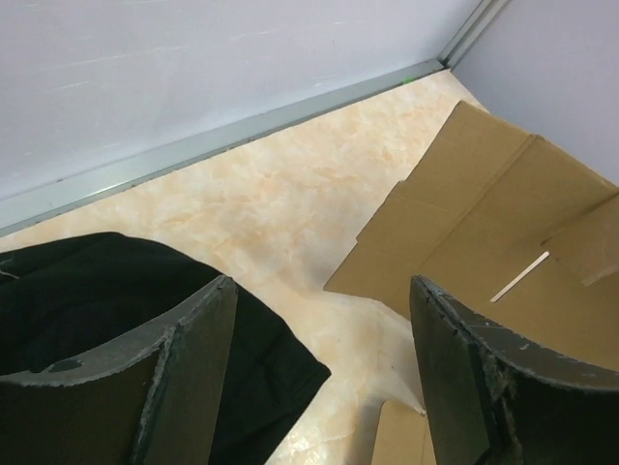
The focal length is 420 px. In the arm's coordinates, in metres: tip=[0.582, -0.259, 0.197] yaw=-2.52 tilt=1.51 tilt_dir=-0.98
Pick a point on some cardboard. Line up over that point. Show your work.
Cardboard: at (497, 202)
Where the gripper would land: (226, 404)
Gap right in the picture ≈ 0.134 m
Gap up in the picture ≈ 0.102 m
Picture right, in the arm's axes = (cos(yaw), sin(yaw)) = (cos(-2.52), sin(-2.52)) = (-0.813, -0.582)
Picture up, in the arm's axes = (-sin(yaw), cos(yaw)) = (0.582, -0.813)
Move = gap right × picture right + gap up × picture up = 0.134 × (-0.813, -0.582) + 0.102 × (0.582, -0.813) = (-0.050, -0.161) m
Target = tip + move = (0.582, -0.259) + (-0.050, -0.161) = (0.532, -0.420) m
Distance to move = √((-0.050)² + (-0.161)²) = 0.169 m
Lined up before the move (within 0.02 m)? 0.169 ≥ 0.02, so no
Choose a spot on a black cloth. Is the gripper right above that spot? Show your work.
Black cloth: at (11, 310)
Where the gripper would land: (226, 404)
Gap right in the picture ≈ -0.129 m
Gap up in the picture ≈ 0.026 m
Picture right, in the arm's axes = (cos(yaw), sin(yaw)) = (cos(-2.52), sin(-2.52)) = (-0.813, -0.582)
Picture up, in the arm's axes = (-sin(yaw), cos(yaw)) = (0.582, -0.813)
Move = gap right × picture right + gap up × picture up = -0.129 × (-0.813, -0.582) + 0.026 × (0.582, -0.813) = (0.120, 0.054) m
Target = tip + move = (0.582, -0.259) + (0.120, 0.054) = (0.702, -0.205) m
Distance to move = √(0.120² + 0.054²) = 0.132 m
Lined up (within 0.02 m)? 0.132 ≥ 0.02, so no
